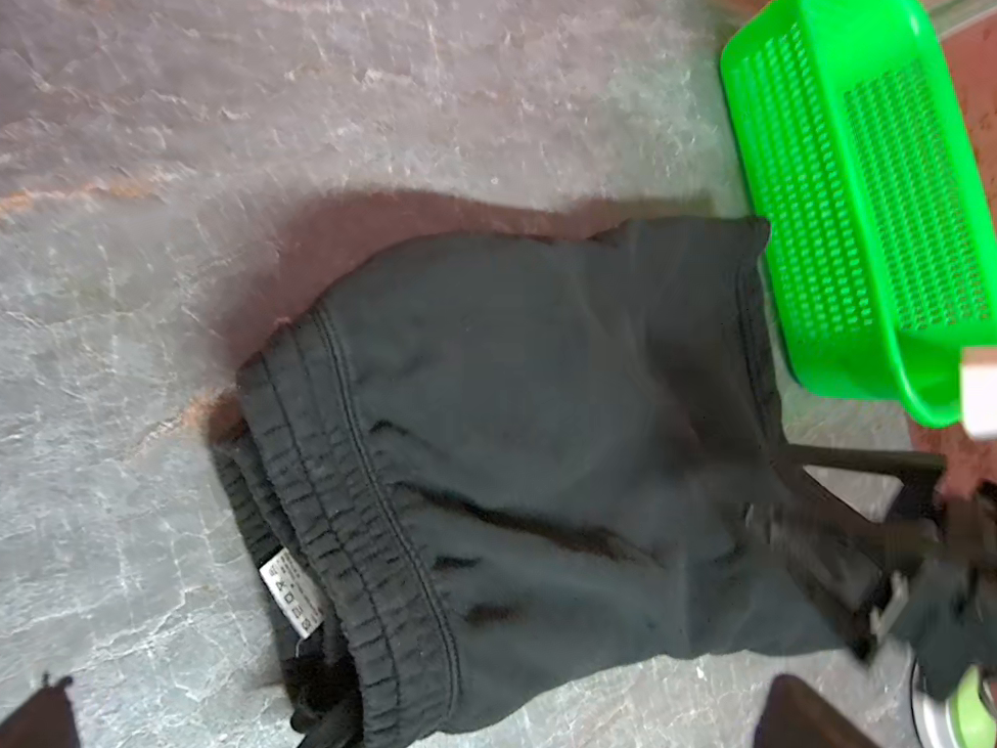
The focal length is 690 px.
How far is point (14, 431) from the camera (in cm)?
27.4
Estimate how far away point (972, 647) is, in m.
0.293
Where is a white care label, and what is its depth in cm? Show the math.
Location: (293, 588)
Edge pixels: (272, 557), (318, 626)
Size in pixels = √((318 − 272)² + (626 − 557)²) = 83 px
Real size ≈ 3.6 cm
Distance = focal length × real size ÷ size in pixels = 690 × 3.6 ÷ 83 = 29.9 cm
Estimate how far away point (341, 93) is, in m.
0.394
